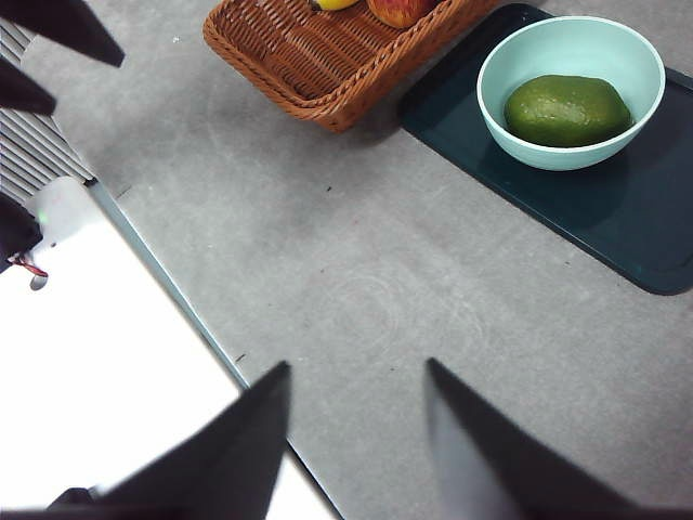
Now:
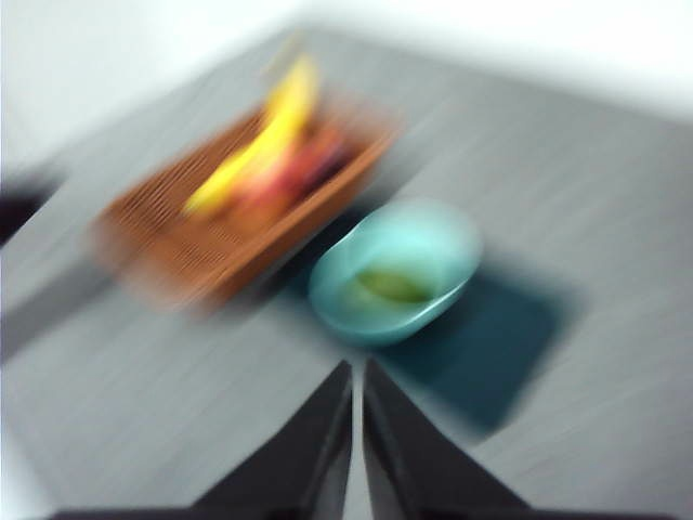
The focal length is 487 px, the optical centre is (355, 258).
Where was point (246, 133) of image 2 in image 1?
out of view
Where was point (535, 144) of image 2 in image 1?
out of view
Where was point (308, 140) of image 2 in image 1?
out of view
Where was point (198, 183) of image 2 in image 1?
out of view
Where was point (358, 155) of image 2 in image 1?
out of view
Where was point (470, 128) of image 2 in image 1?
out of view
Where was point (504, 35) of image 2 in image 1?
out of view
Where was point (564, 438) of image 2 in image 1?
out of view
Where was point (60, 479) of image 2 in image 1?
[199, 297]
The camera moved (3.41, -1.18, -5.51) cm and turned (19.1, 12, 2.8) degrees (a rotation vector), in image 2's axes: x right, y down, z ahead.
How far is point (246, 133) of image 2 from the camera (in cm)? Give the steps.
In image 1: out of view, so can't triangulate
Depth ≈ 60.9 cm
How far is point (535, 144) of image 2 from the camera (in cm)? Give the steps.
In image 1: out of view, so can't triangulate
Depth ≈ 62.8 cm
